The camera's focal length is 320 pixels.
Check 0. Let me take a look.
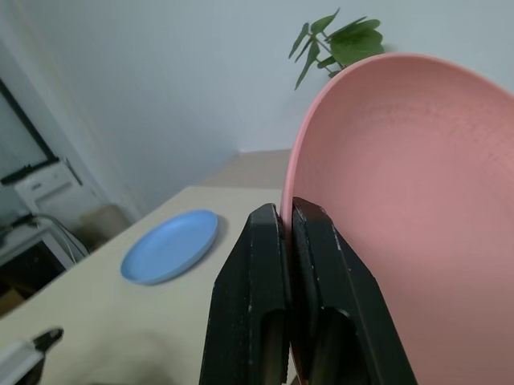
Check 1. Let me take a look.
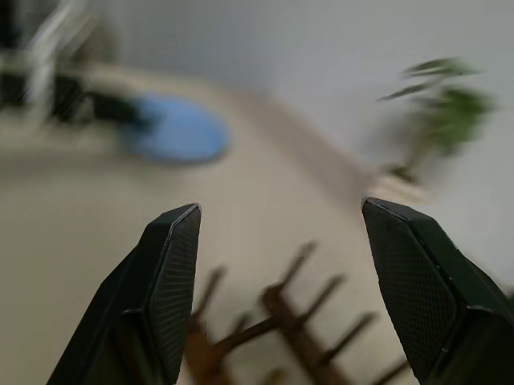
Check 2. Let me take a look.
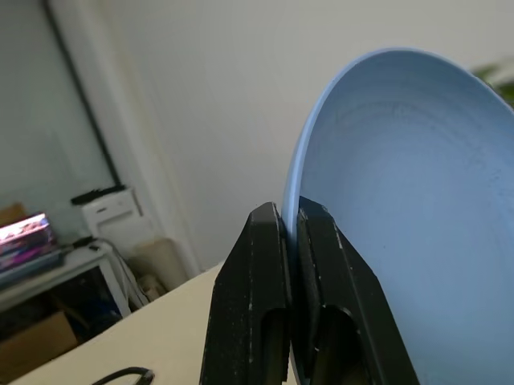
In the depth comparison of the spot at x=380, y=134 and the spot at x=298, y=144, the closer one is the spot at x=298, y=144.
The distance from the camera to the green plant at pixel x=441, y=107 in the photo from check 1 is 507 mm.
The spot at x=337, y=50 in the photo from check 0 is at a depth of 524 mm.
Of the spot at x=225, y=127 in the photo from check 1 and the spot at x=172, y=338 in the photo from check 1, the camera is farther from the spot at x=225, y=127 in the photo from check 1.
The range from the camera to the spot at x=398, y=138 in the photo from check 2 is 152 mm.
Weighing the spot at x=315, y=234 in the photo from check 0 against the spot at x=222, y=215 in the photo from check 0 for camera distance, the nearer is the spot at x=315, y=234 in the photo from check 0.
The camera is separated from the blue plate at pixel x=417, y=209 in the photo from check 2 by 148 mm.
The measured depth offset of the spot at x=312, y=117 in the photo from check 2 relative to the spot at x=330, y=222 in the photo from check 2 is 26 mm.
